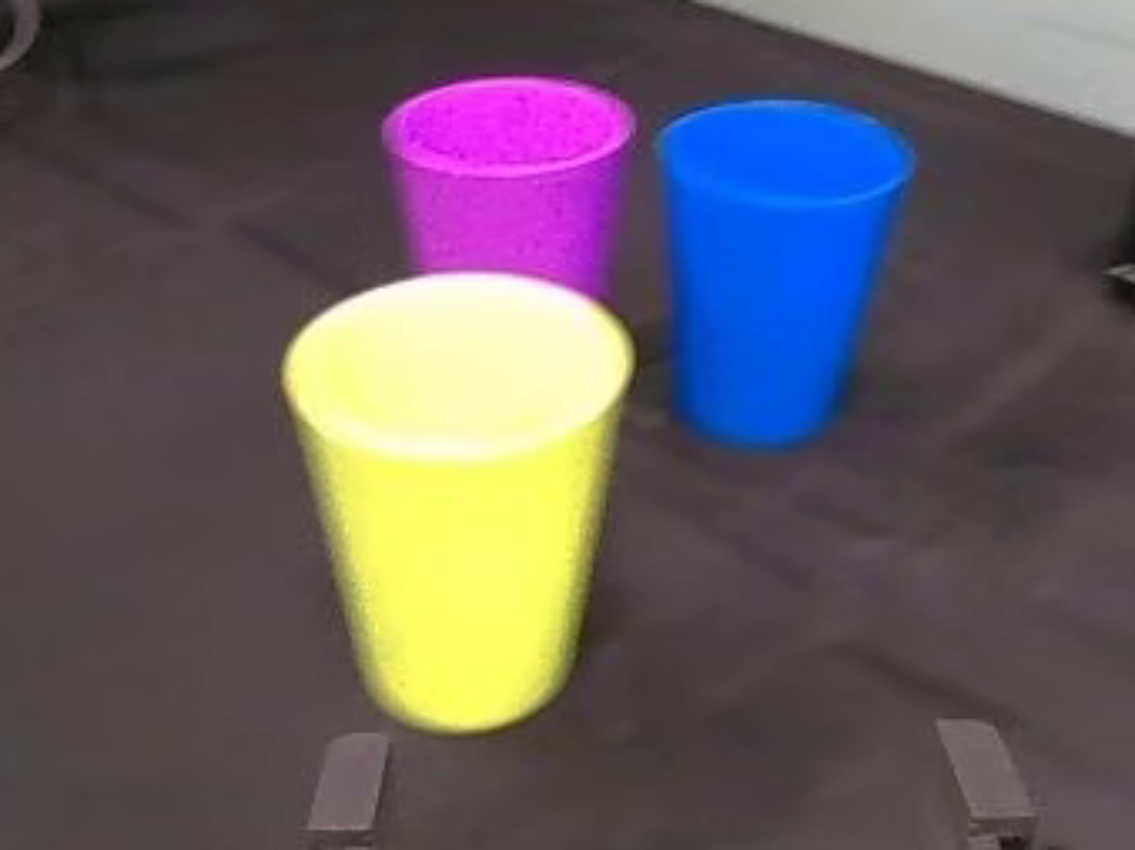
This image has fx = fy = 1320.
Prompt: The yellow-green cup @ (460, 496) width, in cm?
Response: About 5.8 cm

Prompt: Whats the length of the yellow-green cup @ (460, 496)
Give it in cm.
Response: About 9.5 cm

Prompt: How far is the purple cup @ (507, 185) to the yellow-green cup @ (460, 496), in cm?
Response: About 11.8 cm

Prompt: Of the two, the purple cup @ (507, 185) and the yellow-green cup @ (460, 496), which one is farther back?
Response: The purple cup

